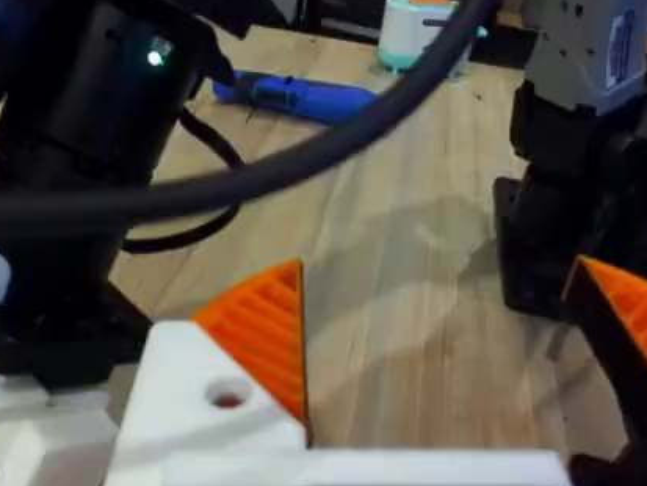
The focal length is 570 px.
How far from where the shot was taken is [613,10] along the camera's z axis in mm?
364

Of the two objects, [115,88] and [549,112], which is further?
[549,112]

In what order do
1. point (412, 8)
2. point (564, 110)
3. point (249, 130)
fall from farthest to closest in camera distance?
point (412, 8) → point (249, 130) → point (564, 110)

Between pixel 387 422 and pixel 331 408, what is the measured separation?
34mm

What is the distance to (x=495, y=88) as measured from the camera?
0.832 m

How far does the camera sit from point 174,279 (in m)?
0.418

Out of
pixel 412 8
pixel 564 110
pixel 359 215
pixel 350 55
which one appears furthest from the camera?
pixel 350 55

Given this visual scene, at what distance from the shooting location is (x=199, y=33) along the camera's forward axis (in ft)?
0.665

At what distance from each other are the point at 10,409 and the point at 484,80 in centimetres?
80.5

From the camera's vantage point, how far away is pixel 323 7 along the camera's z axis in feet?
6.121

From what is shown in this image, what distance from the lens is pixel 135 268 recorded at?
0.422 metres

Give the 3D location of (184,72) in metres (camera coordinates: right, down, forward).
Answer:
(-0.050, -0.061, 0.204)

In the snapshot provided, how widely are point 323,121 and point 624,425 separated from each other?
17.07 inches

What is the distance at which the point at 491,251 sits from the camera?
0.499 metres

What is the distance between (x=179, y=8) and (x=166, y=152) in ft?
1.287

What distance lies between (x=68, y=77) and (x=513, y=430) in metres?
0.305

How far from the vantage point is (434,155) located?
63.2cm

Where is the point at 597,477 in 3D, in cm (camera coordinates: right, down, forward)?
(14.6, 12.5, 30.7)

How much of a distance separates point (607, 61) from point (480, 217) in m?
0.191

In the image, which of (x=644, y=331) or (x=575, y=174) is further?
(x=575, y=174)

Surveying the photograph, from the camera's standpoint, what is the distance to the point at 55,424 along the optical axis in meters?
0.181

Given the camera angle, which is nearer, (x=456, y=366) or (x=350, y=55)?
(x=456, y=366)

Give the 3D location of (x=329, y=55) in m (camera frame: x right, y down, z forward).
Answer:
(0.009, -0.282, 0.867)
